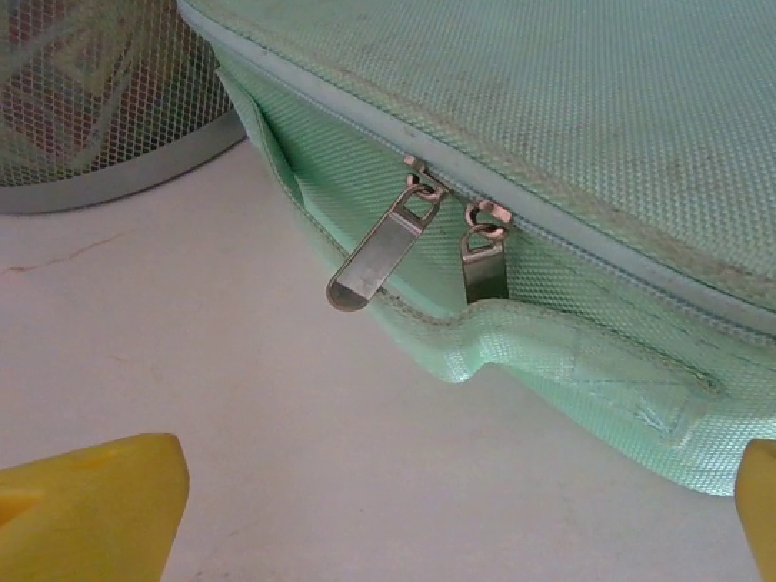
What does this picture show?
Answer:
A mint-green fabric case with a zip and a carry handle sits on a pale surface beside a metal mesh container, with yellow gripper fingers at the lower edges.
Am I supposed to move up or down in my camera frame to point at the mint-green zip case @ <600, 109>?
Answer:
up
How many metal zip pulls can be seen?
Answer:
There are two metal zip pulls.
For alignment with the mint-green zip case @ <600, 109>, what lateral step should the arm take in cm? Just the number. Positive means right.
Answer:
+2.9
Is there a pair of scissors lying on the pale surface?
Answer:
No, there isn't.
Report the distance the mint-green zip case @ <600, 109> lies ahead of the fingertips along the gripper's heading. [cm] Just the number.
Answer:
5.0
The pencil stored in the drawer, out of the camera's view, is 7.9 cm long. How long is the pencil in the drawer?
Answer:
The pencil in the drawer is 7.9 cm long.
